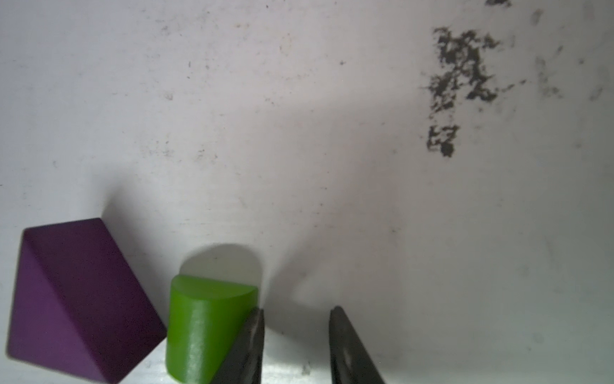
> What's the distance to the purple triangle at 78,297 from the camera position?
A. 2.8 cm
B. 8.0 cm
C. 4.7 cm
B
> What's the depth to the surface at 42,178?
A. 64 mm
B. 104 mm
B
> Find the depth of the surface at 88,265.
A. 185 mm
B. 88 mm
B
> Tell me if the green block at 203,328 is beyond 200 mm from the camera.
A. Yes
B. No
B
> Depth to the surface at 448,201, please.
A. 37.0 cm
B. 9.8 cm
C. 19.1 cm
B
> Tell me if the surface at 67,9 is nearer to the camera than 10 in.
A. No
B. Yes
B
